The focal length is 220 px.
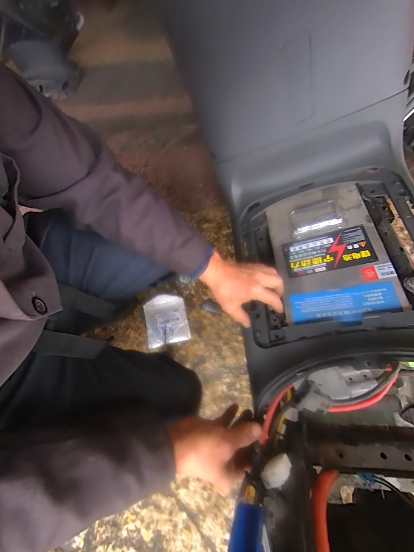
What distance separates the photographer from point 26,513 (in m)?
0.188

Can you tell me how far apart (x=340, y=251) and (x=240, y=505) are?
0.394 metres

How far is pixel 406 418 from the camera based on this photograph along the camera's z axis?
29.1 cm

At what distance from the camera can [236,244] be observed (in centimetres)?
53.0

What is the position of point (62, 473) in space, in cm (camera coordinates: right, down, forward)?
(-13.8, 18.9, 21.0)

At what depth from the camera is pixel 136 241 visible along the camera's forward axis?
332 millimetres

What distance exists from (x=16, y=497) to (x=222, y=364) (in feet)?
1.648

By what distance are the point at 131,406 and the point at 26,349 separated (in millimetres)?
151

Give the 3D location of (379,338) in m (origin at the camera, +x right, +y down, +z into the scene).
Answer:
(0.242, 0.088, 0.308)

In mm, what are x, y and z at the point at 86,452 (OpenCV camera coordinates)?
(-125, 184, 228)

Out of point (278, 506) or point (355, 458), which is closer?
point (278, 506)

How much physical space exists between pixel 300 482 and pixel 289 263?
32.8 centimetres

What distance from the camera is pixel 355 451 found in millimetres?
277

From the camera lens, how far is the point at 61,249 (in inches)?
14.45

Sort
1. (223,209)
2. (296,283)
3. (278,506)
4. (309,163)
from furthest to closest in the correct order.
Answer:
1. (223,209)
2. (309,163)
3. (296,283)
4. (278,506)

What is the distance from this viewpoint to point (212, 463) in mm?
266

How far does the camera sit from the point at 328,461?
0.283 m

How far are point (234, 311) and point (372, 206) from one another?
346mm

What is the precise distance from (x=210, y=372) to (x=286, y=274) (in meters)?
0.372

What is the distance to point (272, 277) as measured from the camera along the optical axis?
0.379m

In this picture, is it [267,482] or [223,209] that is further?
[223,209]

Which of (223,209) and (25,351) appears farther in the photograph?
(223,209)

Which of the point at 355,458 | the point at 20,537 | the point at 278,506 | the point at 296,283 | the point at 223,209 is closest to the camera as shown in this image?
the point at 20,537
